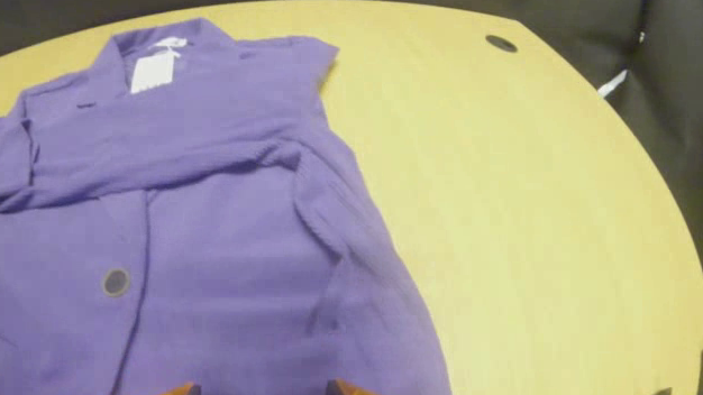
### i need the depth for point 454,393
Answer in a sentence.
From the viewpoint of this photo, point 454,393 is 7.5 in away.

### What distance is point 20,159 from the camera at? Answer in a sentence.
By my estimate, point 20,159 is 8.8 in from the camera.

### What's the z-distance of point 427,46 from the camera? Answer in a sentence.
Relative to the camera, point 427,46 sits at a depth of 17.9 in.

### I want to know how far point 559,297 is from the camera. Answer in a sentence.
In this image, the depth of point 559,297 is roughly 9.6 in.

### what depth is point 400,358 at
Answer in a sentence.
Point 400,358 sits 7.6 in from the camera.

### Depth reading at point 194,90? Answer in a sentence.
Point 194,90 sits 11.9 in from the camera.

